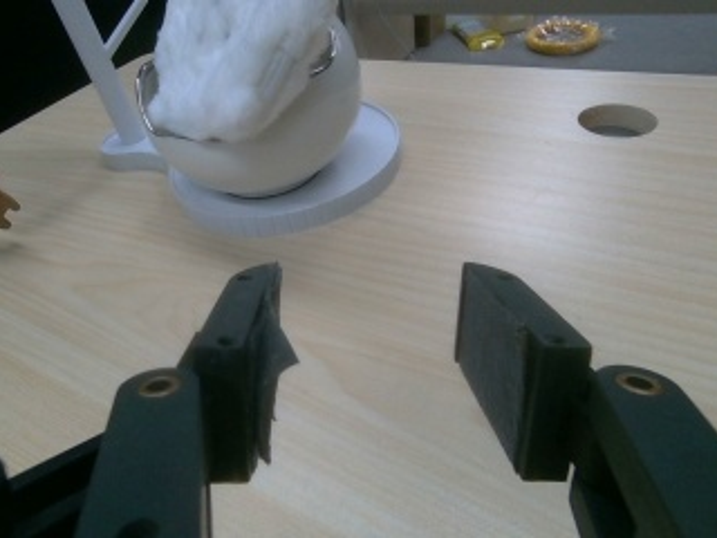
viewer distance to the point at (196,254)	11.7 inches
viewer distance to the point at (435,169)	13.2 inches
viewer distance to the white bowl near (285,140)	10.1 inches
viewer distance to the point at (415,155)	13.8 inches
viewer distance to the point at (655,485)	2.1 inches
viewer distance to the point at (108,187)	14.5 inches
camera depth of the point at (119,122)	15.0 inches
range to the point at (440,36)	87.2 inches
